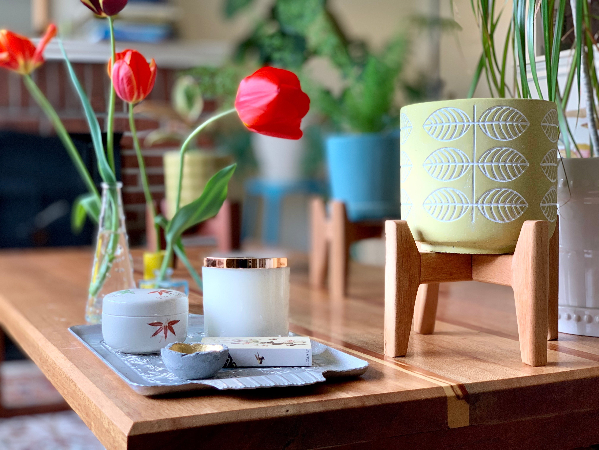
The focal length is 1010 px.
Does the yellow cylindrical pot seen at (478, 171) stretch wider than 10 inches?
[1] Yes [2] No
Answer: 2
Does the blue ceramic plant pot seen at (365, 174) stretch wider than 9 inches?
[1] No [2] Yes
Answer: 1
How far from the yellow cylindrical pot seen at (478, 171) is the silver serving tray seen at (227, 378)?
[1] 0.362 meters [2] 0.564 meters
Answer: 1
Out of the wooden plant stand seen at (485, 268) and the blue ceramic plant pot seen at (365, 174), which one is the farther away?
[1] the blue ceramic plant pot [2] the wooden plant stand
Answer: 1
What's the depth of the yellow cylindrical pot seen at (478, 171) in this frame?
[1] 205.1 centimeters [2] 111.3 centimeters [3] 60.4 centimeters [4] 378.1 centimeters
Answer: 2
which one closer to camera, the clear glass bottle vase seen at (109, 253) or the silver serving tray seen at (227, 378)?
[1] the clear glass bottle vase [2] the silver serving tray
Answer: 2
